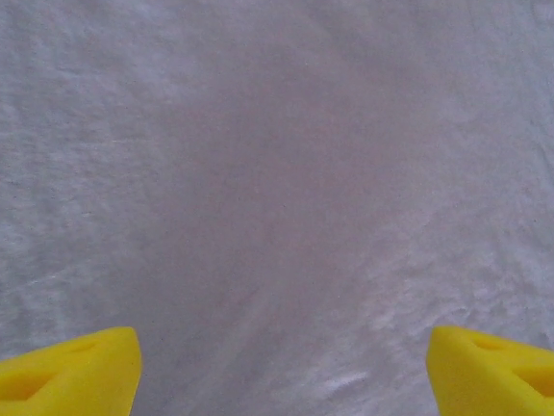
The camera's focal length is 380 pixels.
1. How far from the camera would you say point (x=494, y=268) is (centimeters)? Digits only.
29.7
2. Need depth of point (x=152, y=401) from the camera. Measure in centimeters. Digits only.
17.4
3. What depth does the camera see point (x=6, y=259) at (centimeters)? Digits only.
15.5
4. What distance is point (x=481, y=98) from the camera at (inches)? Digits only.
12.1
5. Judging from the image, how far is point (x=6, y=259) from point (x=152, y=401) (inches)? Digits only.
3.5
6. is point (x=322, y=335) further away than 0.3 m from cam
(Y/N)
N
